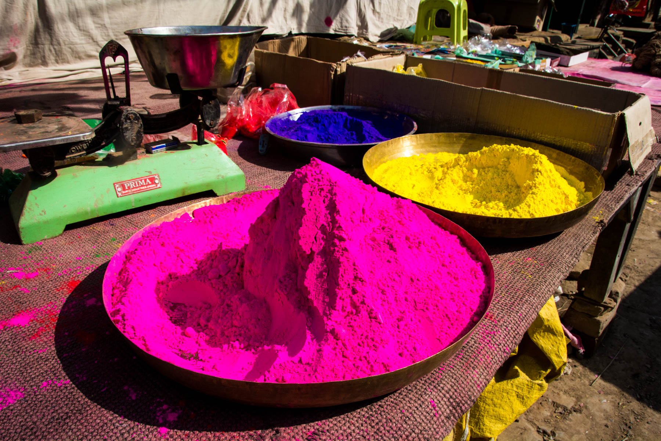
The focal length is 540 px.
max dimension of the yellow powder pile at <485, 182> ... 35cm
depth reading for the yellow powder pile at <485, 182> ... 87cm
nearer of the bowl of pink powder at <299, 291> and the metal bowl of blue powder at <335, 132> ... the bowl of pink powder
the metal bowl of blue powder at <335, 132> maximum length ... 33cm
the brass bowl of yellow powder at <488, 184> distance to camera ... 87cm
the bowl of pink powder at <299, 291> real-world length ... 43cm
